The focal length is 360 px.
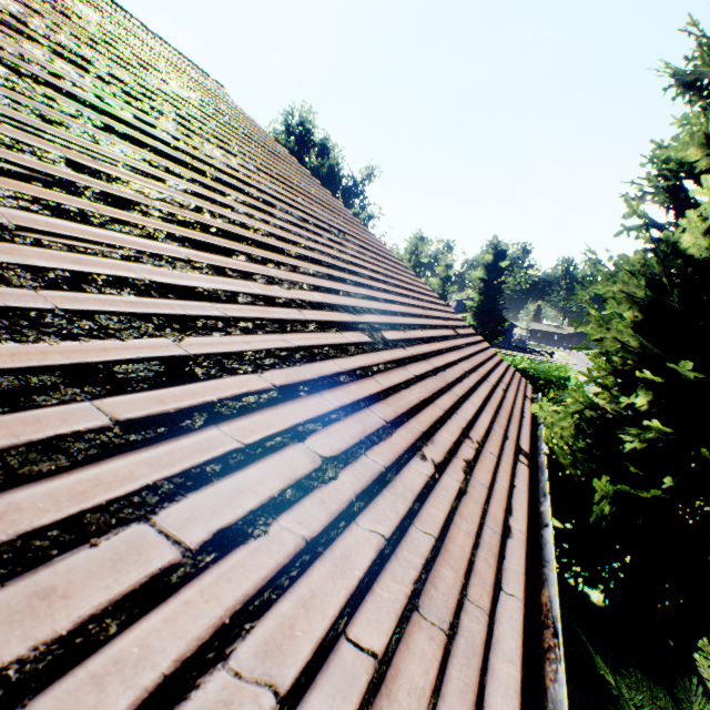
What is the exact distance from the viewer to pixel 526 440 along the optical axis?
14.5ft

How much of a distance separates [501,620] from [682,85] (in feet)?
26.4

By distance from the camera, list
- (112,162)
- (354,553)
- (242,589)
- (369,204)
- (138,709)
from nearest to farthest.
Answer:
(138,709) → (242,589) → (354,553) → (112,162) → (369,204)

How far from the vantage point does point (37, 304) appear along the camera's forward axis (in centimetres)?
105

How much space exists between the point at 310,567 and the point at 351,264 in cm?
337

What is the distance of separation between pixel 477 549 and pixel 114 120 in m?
3.32

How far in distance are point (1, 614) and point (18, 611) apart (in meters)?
0.02

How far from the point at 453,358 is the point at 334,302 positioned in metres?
2.26

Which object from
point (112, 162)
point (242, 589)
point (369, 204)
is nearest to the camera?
point (242, 589)

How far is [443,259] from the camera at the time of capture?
6712cm

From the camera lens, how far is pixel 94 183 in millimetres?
1643

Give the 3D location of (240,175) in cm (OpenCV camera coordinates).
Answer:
(-106, -166, 329)

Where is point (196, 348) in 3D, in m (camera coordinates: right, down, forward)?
(-0.62, -0.02, 1.40)

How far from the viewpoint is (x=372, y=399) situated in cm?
218

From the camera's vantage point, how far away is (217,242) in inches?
83.4

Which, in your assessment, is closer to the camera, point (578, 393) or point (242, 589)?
point (242, 589)

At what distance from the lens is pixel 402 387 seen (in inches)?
105

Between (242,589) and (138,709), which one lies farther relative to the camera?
(242,589)

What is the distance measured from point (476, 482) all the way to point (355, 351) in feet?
4.09

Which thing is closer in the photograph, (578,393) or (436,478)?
(436,478)

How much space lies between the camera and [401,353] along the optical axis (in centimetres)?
319

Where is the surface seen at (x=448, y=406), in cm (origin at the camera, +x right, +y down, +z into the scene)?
(83, 46, 315)

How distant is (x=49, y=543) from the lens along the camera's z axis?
2.40ft
